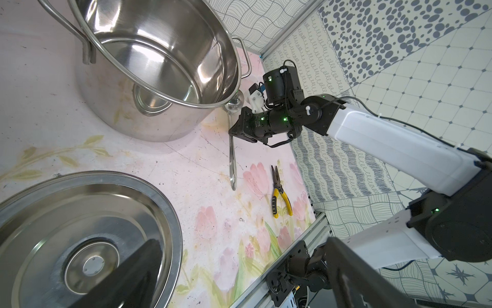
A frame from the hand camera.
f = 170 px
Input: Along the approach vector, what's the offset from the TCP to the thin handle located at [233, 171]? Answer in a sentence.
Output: In the gripper's forward direction, the gap from the tips to the thin handle located at [233, 171] measures 34.0 cm.
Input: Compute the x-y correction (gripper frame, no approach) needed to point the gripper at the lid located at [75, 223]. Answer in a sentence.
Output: The alignment correction needed for the lid located at [75, 223] in gripper coordinates is 24.0 cm to the left and 11.2 cm down.
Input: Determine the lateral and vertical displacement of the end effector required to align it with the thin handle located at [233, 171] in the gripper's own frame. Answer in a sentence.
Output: The alignment correction needed for the thin handle located at [233, 171] in the gripper frame is 2.7 cm to the left and 17.8 cm down.
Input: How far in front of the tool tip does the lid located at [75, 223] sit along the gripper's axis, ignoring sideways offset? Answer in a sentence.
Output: The along-axis distance from the fingertips to the lid located at [75, 223] works out to 11.4 cm.
